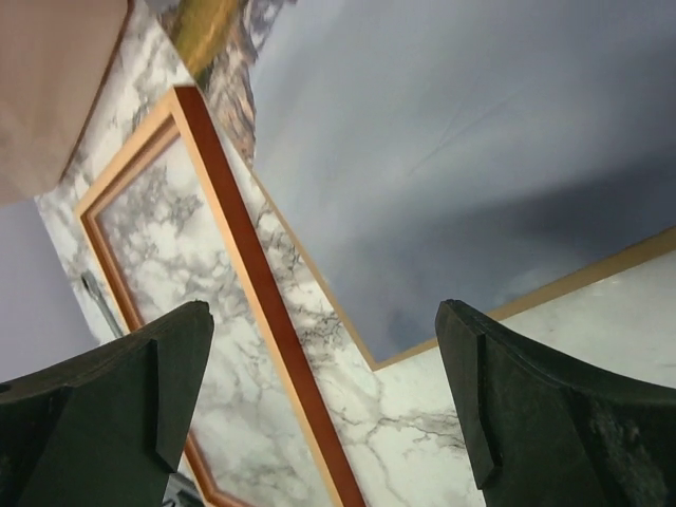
greater camera distance (the point at (389, 39), the point at (290, 433)): The point at (290, 433)
the point at (38, 283) depth (from camera): 0.751 m
farther target (the point at (219, 150), the point at (638, 168)): The point at (219, 150)
lens-to-point at (363, 474) distance: 0.316 m
the point at (302, 307) distance from viewpoint: 0.297 m
